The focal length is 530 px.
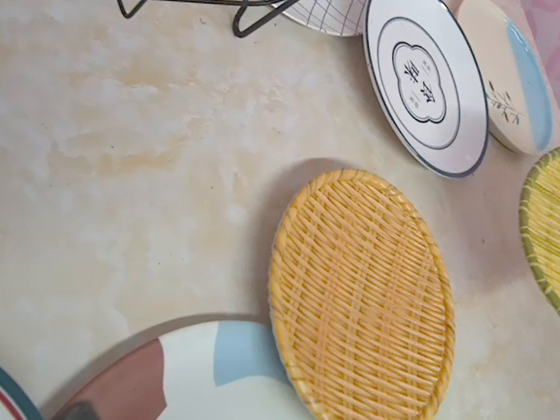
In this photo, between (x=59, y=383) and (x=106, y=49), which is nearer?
(x=59, y=383)

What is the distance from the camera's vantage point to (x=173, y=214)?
1.093 ft

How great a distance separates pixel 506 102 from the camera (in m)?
0.618

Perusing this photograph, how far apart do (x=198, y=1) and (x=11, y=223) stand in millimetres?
187

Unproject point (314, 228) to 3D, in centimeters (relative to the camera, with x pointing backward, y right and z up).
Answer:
(-37.2, 2.5, -1.0)

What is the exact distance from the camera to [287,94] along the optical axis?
41.2 centimetres

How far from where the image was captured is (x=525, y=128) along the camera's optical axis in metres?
0.635

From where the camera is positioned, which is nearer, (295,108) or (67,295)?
(67,295)

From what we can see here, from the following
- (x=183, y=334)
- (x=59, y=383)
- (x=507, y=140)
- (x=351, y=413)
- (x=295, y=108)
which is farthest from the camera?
(x=507, y=140)

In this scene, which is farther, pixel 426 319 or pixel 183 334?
pixel 426 319

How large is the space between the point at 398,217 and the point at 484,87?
0.786 ft

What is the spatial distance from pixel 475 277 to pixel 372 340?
0.543 feet

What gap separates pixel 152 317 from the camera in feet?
1.026

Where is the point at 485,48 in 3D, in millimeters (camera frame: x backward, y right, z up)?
(-627, 260, 192)

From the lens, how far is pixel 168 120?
0.345 meters

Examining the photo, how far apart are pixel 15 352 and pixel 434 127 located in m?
0.391

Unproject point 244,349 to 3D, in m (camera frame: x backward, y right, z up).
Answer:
(-0.333, -0.018, -0.074)

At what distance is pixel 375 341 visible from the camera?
0.388m

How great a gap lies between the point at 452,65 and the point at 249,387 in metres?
0.392

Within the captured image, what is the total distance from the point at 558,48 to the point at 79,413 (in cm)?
88.3

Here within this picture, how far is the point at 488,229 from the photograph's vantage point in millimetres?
533

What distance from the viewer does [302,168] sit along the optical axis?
401 millimetres

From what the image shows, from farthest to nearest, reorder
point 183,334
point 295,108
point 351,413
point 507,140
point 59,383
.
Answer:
point 507,140, point 295,108, point 351,413, point 183,334, point 59,383
